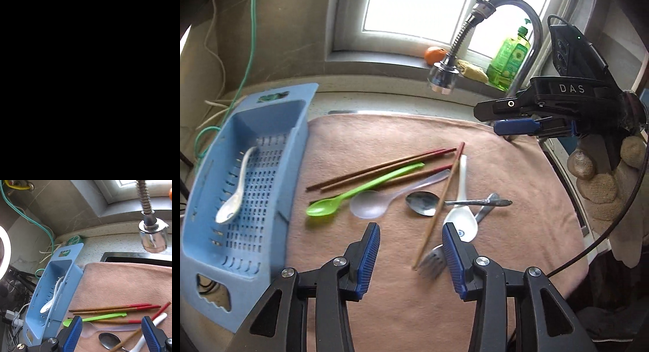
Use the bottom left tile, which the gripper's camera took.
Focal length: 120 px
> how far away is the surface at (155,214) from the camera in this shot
283 mm.
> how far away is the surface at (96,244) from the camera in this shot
473 mm.
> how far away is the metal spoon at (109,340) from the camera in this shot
193 mm.
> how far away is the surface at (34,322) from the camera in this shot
390 mm.
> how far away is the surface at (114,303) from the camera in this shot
238 mm.
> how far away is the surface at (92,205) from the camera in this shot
397 mm.
